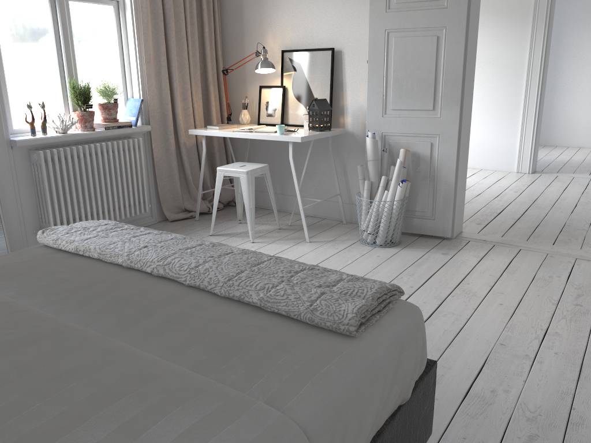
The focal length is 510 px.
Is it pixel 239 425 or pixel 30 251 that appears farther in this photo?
pixel 30 251

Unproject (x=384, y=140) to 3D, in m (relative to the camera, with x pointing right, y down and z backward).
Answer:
(0.66, -0.59, -3.80)

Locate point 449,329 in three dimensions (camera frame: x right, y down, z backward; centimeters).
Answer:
(74, 53, -248)

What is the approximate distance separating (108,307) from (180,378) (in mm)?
488

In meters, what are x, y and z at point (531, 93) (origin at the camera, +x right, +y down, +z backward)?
(2.77, -1.48, -6.02)

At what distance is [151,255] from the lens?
174cm

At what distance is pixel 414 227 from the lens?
3865 mm

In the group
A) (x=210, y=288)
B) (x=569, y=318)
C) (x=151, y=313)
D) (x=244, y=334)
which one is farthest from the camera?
(x=569, y=318)

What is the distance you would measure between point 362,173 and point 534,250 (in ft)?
4.29

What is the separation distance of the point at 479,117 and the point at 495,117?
188mm

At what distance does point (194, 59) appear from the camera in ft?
14.2

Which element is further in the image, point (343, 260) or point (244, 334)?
point (343, 260)

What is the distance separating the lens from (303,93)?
416 centimetres

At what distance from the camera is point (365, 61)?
3879 mm

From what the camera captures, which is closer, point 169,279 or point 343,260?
point 169,279

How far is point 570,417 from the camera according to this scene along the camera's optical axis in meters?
1.83

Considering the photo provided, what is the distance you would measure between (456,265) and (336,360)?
2277mm

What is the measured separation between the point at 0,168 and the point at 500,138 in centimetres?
543

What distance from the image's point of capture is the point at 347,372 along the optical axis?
119 cm

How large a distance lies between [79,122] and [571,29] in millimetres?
7651

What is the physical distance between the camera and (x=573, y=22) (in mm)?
7961

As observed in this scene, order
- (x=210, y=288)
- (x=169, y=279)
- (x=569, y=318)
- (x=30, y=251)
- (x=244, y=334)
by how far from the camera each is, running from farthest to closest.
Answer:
(x=569, y=318) → (x=30, y=251) → (x=169, y=279) → (x=210, y=288) → (x=244, y=334)

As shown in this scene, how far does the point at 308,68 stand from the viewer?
4.11m
